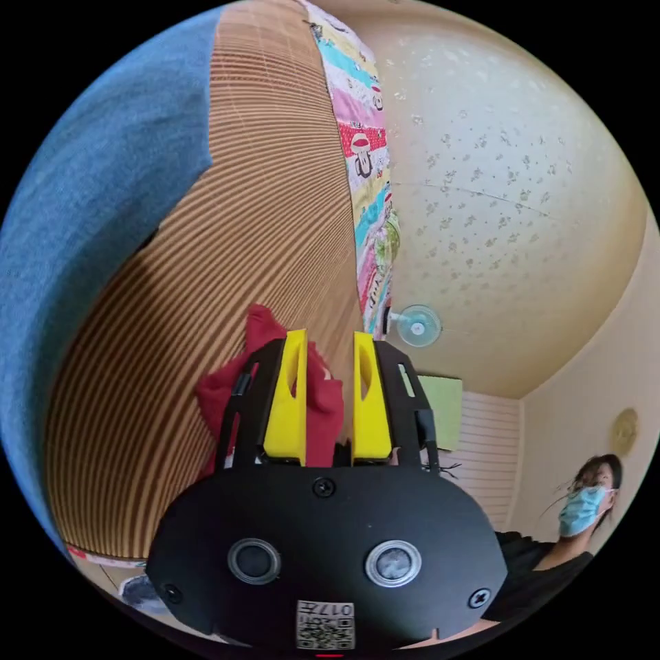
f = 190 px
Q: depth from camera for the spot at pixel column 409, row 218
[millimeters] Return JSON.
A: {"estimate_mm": 1072}
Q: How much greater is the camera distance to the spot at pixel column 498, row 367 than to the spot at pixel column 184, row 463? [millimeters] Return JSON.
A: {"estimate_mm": 1788}
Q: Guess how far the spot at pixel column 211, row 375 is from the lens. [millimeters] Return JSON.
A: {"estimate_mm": 183}
